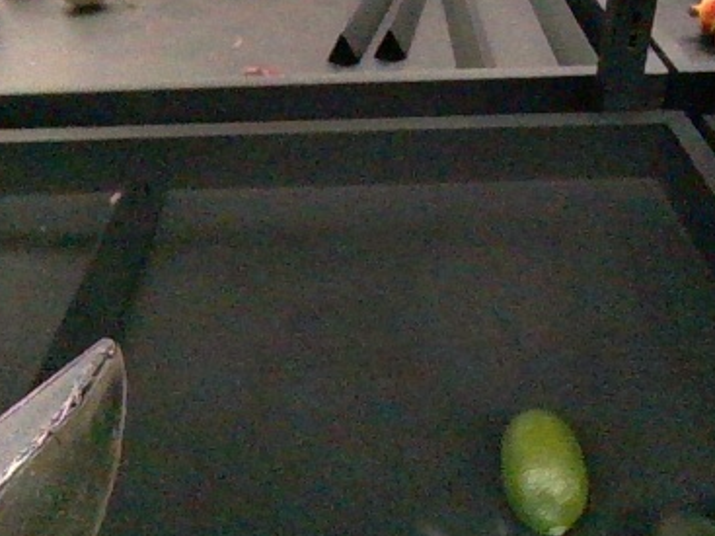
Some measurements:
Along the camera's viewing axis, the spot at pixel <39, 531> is 3.2 inches out.
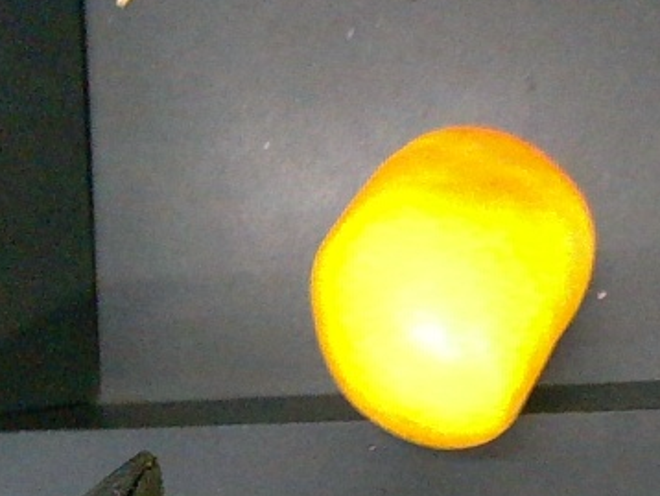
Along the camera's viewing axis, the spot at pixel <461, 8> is 10.2 inches out.
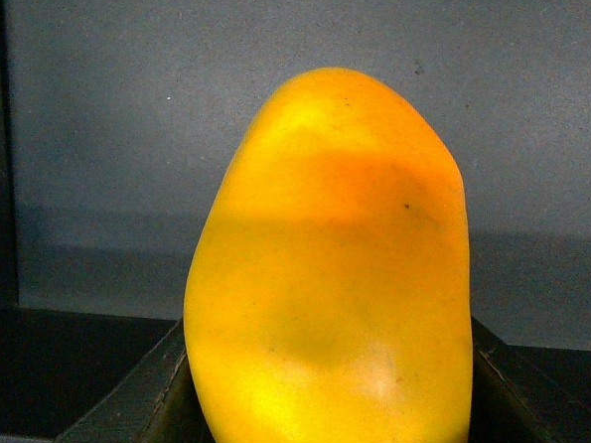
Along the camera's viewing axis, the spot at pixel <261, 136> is 3.2 inches out.
